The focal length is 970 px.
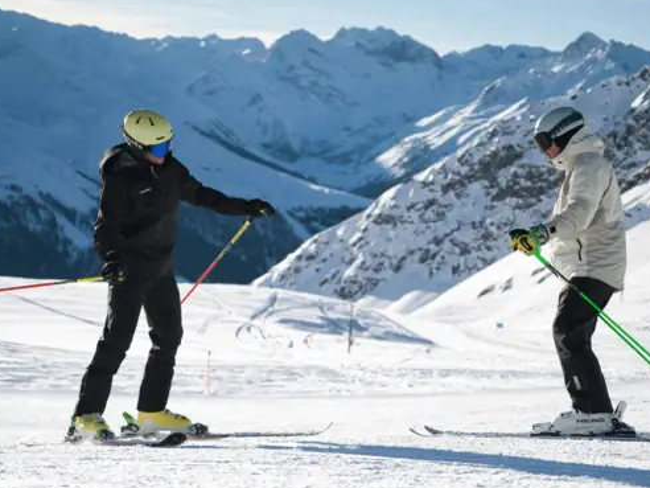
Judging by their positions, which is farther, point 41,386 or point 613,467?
point 41,386

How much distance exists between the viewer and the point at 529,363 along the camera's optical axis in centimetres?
2064

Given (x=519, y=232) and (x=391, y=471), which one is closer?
(x=391, y=471)

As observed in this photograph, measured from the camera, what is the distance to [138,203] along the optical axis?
6128 millimetres

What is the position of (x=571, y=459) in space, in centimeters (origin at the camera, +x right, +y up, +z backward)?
(124, -109, -487)

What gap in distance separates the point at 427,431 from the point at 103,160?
3.00 metres

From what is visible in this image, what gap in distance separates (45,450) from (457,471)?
253 centimetres

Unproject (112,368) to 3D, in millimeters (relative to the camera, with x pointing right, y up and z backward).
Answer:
(-1368, -802, -6317)

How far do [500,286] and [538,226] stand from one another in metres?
69.0

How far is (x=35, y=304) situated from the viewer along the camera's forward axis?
29153mm

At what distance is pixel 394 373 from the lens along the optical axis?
15493 mm

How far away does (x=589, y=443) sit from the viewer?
225 inches

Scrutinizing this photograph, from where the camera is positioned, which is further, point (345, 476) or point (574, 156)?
point (574, 156)

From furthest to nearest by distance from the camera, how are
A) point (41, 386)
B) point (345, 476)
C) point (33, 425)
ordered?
point (41, 386), point (33, 425), point (345, 476)

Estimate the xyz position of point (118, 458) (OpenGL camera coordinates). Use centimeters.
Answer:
(-103, -106, -487)

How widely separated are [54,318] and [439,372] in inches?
563

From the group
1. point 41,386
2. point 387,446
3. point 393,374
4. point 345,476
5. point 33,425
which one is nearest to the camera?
point 345,476

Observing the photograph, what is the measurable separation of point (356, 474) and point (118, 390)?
28.1 feet

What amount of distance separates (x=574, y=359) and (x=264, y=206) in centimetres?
234

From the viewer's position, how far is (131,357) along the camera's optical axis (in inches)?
704

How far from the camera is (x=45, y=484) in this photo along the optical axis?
3.85 meters

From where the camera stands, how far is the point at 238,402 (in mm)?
11228

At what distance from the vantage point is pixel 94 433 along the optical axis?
6.16 m
